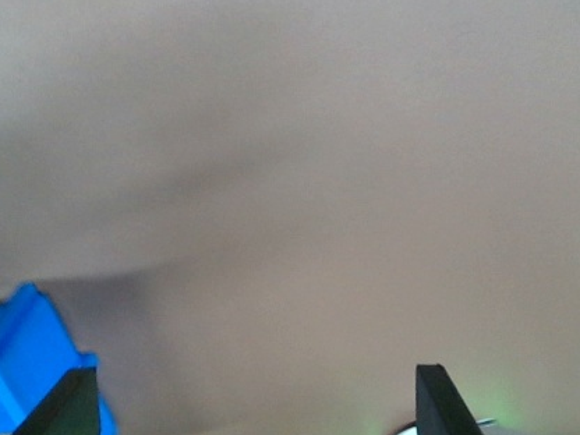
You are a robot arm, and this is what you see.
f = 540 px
**Question:** I need to know which of the surface at column 460, row 391 and the surface at column 269, row 191 is farther from the camera.
**Answer:** surface at column 460, row 391

**Question:** How far away does the surface at column 441, row 418 sit from the point where this was shot? I need it in mm. Number only.
**Answer:** 125

**Question:** Ranking the surface at column 499, row 414 and the surface at column 188, row 135 by distance from the camera, which comes out farther?
**Answer:** surface at column 499, row 414

**Question:** From where this photo was taken, how far away is the surface at column 120, row 214? I need it in mm. Number only.
**Answer:** 604

**Question:** I want to know how far the surface at column 413, row 361 is from the camera. I need it in mm. Number only.
**Answer:** 708

**Question:** Estimate, in the real 3D scene, the distance from the surface at column 269, row 191 to the surface at column 120, row 214. I need it in mm. Number only.
**Answer:** 169

